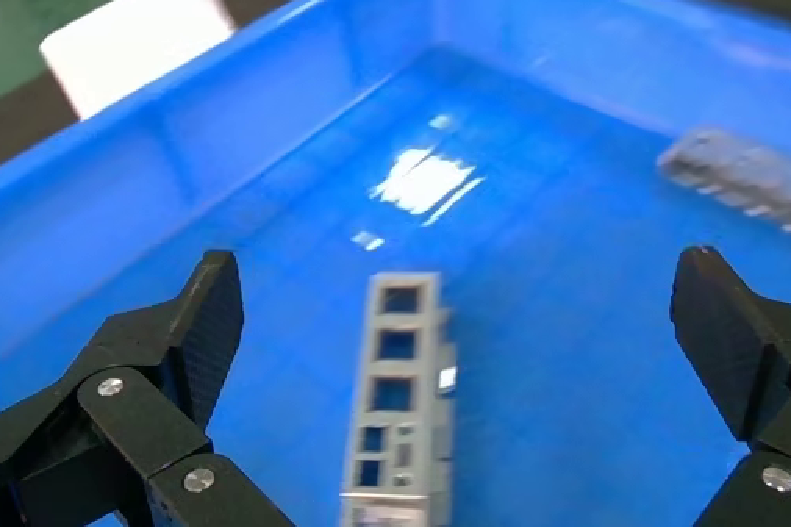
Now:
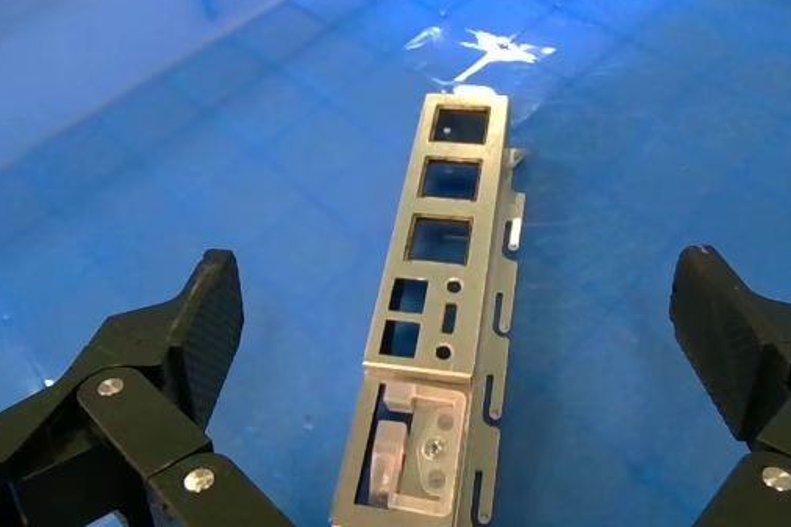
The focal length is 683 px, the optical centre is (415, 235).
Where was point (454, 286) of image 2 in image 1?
[405, 430]
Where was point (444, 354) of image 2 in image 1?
[403, 482]
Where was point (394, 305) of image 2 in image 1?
[361, 448]
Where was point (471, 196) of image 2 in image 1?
[413, 357]
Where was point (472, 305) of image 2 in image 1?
[422, 442]
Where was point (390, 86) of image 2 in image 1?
[341, 257]
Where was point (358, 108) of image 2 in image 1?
[318, 277]
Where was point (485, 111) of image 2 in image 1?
[421, 286]
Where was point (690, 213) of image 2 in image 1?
[573, 353]
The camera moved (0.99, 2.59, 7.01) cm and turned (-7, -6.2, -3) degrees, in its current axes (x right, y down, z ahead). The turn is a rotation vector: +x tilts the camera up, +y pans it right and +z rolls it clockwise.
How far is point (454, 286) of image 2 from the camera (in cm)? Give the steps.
Same point in image 1: (405, 430)
Lens distortion: small
Without the rotation = (405, 430) rotated by (7, 6.2, 3) degrees = (471, 344)
Shift in y = 344 - 286 = 58 px
Pixels from centre = 344 - 235 = 109 px
Depth = (focal length · move down - pixels from centre · move ahead) / shift = (683 · 2.59 - 109 · 7.01) / 58 = (1768.97 - 764.09) / 58 = 1004.88 / 58 = 17.3 cm
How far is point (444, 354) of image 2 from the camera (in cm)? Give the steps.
Same point in image 1: (403, 482)
Lens distortion: small
Without the rotation = (403, 482) rotated by (7, 6.2, 3) degrees = (466, 393)
Shift in y = 393 - 354 = 39 px
Pixels from centre = 393 - 235 = 158 px
Depth = (focal length · move down - pixels from centre · move ahead) / shift = (683 · 2.59 - 158 · 7.01) / 39 = (1768.97 - 1107.58) / 39 = 661.39 / 39 = 17.0 cm
